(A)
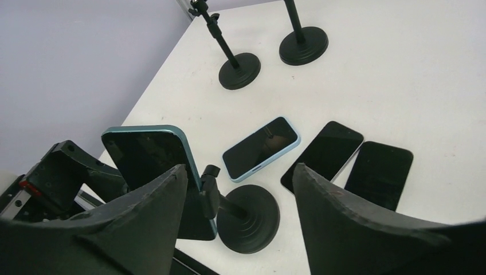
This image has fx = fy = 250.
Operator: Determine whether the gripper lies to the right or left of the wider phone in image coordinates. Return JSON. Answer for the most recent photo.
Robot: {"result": "right"}
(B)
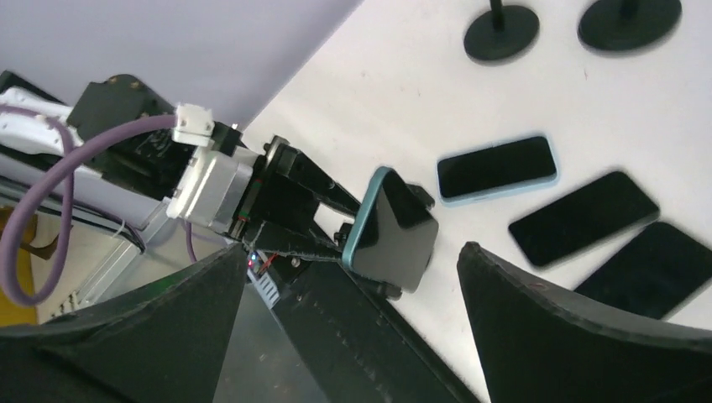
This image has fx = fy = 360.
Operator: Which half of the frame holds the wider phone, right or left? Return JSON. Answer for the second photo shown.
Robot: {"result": "right"}
